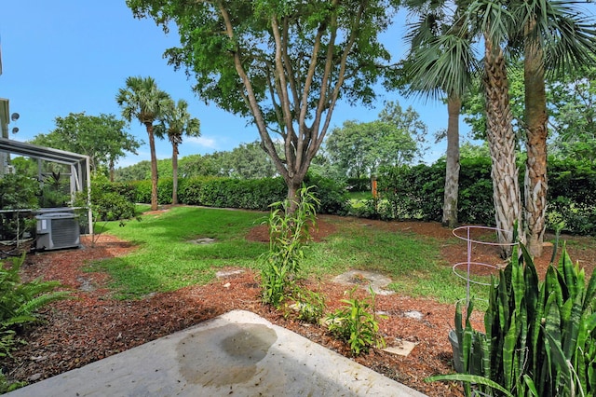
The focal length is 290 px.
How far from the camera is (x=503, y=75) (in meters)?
4.68

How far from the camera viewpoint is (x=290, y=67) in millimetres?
7598

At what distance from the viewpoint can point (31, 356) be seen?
7.55 ft

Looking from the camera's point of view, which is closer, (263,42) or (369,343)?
(369,343)

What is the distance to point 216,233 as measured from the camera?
855cm

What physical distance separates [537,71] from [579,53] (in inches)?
23.0

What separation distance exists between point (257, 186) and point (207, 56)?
6.88m

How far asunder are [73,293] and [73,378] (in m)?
2.14

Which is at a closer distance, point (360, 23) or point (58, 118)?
point (360, 23)

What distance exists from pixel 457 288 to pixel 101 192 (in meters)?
7.27

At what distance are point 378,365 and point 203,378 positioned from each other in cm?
122

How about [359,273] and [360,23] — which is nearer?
[359,273]

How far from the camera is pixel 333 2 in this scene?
6.43 metres

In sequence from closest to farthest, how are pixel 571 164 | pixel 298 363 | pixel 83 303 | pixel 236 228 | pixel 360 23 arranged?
pixel 298 363
pixel 83 303
pixel 571 164
pixel 360 23
pixel 236 228

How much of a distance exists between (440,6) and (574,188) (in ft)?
15.6

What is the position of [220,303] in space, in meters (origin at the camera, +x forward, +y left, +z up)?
(3.30, 0.87, -1.17)

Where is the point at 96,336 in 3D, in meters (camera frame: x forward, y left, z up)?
(2.60, 1.78, -1.22)

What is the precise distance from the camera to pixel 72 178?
7.50 m

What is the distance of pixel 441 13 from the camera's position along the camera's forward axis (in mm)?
6562

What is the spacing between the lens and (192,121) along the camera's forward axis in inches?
725

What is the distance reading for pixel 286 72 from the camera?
26.9ft

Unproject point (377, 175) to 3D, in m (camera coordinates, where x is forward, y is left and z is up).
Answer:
(9.35, -2.53, 0.72)

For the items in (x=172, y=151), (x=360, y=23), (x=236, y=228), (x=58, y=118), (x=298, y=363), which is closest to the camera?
(x=298, y=363)
